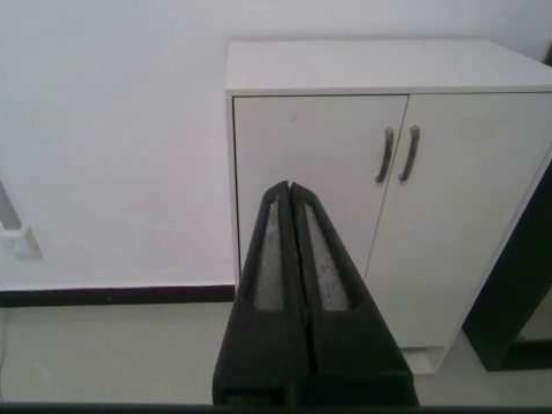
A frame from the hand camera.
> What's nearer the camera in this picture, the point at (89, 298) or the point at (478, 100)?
the point at (478, 100)
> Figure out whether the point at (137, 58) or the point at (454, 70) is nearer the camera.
the point at (454, 70)
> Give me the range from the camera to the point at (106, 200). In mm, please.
906 mm
